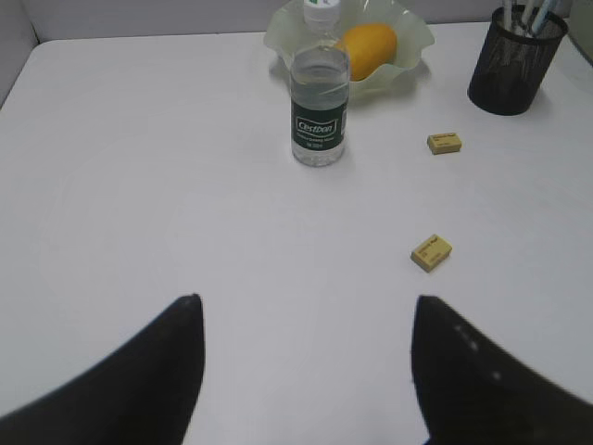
### Starting from the current fingertip position, how should the arm move in the gripper frame to reach the bottle at (319, 110)?
Relative to the gripper's fingertips, the bottle at (319, 110) is positioned 15 millimetres to the right, 7 millimetres up and 334 millimetres forward.

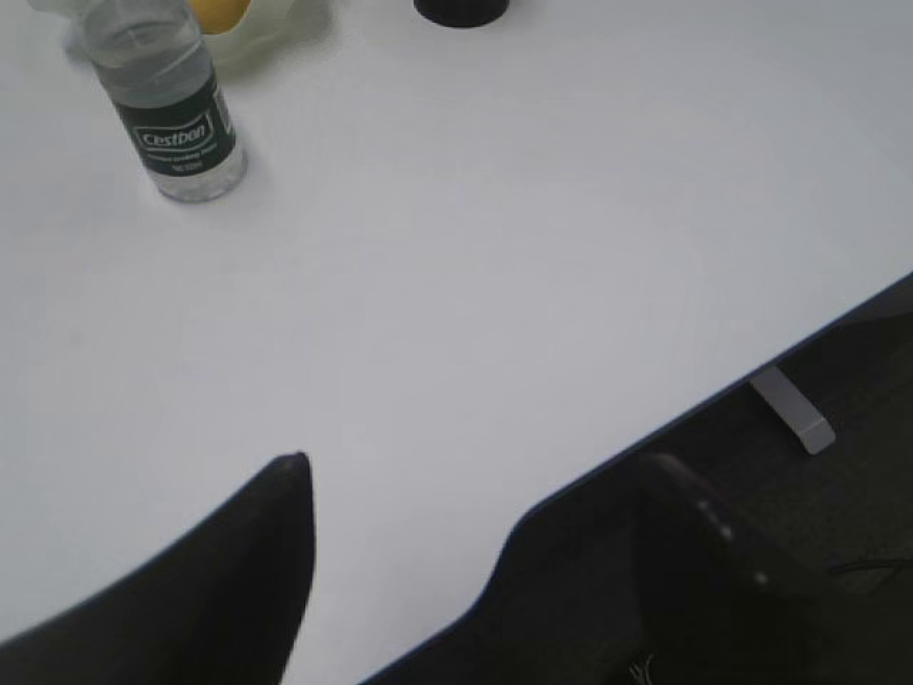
### Starting from the current fingertip position, how should the arm move in the gripper frame to reach the upright bottle?
Relative to the gripper's fingertips, the upright bottle is positioned 155 millimetres to the left, 47 millimetres up and 282 millimetres forward.

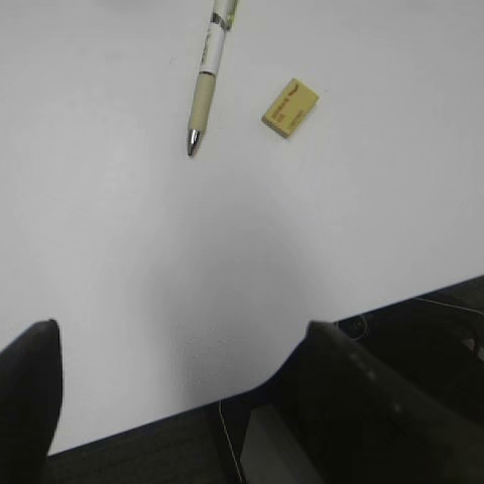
### Starting from the current fingertip position, how should the arm move in the gripper frame to reach the beige pen?
Relative to the gripper's fingertips, the beige pen is positioned 17 millimetres to the right, 45 millimetres up and 214 millimetres forward.

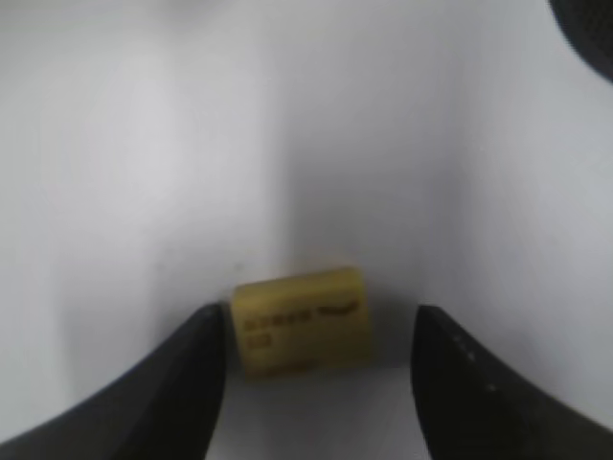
### Starting from the current fingertip position, how should the arm move in the gripper frame to reach the yellow eraser?
Relative to the gripper's fingertips, the yellow eraser is positioned 4 millimetres to the left, 6 millimetres up and 2 millimetres back.

